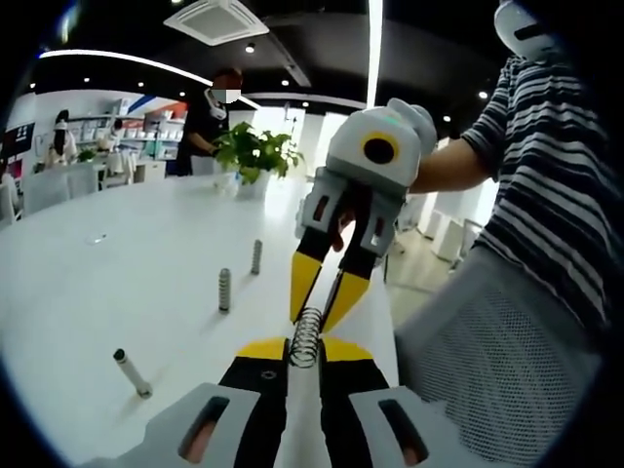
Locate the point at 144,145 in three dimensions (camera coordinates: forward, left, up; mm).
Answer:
(2644, 3084, 1808)

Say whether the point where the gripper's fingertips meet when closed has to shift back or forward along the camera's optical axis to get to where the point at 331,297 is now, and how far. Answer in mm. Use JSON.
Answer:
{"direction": "forward", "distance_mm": 24}

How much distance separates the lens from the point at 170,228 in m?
0.41

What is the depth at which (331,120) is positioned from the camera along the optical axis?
4.53 metres

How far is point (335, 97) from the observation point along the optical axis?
4079mm

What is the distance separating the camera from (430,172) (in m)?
0.26

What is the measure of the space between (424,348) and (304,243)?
0.21 m

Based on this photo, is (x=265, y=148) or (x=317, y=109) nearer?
(x=265, y=148)

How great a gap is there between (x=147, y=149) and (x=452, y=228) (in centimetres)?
591.1

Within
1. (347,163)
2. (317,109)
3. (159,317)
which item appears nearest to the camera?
(347,163)

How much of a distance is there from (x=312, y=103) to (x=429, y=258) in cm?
452.2

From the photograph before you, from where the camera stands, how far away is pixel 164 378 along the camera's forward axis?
0.12 meters

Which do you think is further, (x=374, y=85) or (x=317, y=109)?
(x=317, y=109)

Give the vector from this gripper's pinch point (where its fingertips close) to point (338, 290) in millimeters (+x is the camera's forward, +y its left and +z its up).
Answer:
(23, -17, 25)

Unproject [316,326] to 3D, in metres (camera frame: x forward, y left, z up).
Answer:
(0.128, -0.005, -0.055)

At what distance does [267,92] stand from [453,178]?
5535 millimetres

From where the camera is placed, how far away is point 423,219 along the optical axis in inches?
180.51

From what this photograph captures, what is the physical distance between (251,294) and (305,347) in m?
0.18

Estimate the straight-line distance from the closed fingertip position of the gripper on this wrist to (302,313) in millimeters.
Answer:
25

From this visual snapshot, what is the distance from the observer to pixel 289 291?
0.30 m

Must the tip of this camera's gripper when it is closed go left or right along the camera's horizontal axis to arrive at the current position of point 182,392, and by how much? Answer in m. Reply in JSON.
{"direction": "left", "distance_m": 0.112}

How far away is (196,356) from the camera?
0.520 ft

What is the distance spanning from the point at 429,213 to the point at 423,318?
507.0cm

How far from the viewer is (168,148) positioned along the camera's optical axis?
140.87 inches

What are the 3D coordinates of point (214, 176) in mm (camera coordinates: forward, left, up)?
(1279, 651, 451)

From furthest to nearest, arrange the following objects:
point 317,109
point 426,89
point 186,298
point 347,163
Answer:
1. point 317,109
2. point 426,89
3. point 186,298
4. point 347,163

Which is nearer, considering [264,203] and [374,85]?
[264,203]
